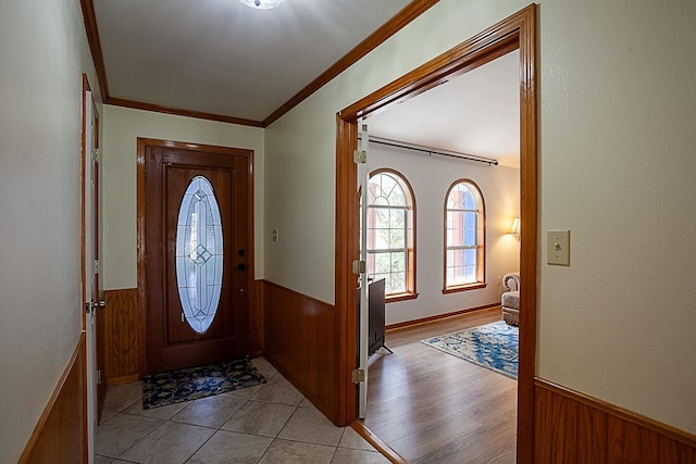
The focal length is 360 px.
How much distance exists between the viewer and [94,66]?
233 cm

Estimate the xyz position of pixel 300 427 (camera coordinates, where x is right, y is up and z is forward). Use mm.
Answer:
(-321, -1327, 2453)

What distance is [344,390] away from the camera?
2.46 metres

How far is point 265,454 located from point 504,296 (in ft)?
13.3

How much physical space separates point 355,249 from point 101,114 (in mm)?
2442

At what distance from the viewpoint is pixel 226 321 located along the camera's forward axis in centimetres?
366

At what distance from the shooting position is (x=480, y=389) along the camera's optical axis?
3.10 meters

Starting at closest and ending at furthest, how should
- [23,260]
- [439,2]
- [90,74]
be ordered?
[23,260], [439,2], [90,74]

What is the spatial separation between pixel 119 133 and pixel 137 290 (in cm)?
141

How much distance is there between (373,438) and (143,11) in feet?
9.09

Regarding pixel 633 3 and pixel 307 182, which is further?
pixel 307 182

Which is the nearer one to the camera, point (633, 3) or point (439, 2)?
point (633, 3)

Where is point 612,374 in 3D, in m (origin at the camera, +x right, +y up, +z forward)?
(0.79, -0.42, 1.08)

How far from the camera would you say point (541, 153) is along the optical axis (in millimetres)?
1255

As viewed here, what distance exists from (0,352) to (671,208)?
1.58m

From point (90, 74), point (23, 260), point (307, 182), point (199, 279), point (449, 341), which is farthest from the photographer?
point (449, 341)

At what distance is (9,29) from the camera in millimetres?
775

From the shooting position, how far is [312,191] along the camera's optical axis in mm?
2840

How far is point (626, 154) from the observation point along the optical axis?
41.1 inches

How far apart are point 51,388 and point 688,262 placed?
1806mm

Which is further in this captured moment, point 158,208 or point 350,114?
point 158,208

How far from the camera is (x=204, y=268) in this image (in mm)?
3555

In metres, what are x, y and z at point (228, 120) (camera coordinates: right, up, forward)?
(-1.20, 1.13, 3.64)
